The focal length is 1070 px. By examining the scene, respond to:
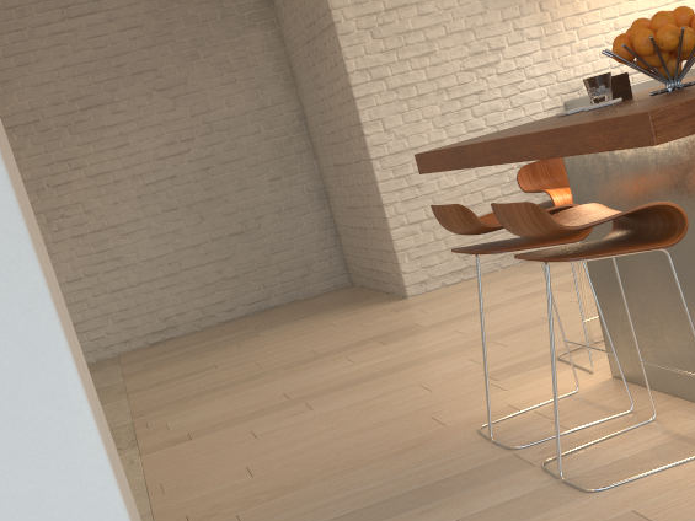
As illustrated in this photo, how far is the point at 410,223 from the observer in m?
6.77

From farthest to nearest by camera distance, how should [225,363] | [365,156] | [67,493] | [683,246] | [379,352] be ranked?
[365,156]
[225,363]
[379,352]
[683,246]
[67,493]

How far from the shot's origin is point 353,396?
454 centimetres

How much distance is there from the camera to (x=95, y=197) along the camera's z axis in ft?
25.8

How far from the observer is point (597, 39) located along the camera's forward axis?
700 cm

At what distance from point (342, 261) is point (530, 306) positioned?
9.89ft

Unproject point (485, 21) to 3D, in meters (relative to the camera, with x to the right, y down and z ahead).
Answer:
(0.86, -1.46, 6.83)

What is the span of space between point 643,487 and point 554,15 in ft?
15.8

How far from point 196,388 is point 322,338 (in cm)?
85

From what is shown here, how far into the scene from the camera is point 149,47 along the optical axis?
7.90 metres

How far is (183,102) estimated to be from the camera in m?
7.97

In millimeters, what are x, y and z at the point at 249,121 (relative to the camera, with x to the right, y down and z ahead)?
(-706, -997, 8080)

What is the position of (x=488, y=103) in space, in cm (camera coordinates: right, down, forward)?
(89, -97, 685)

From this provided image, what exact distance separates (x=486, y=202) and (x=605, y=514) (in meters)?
4.46

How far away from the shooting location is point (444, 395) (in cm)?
413

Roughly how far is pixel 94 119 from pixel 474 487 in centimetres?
552

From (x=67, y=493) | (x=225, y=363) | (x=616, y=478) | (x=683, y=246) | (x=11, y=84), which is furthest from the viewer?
(x=11, y=84)

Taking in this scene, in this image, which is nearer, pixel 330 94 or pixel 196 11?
pixel 330 94

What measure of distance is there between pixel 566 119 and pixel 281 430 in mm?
1840

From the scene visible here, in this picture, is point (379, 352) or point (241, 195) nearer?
point (379, 352)

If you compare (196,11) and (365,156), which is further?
(196,11)

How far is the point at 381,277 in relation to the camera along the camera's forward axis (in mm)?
7288

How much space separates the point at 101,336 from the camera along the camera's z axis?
789 centimetres
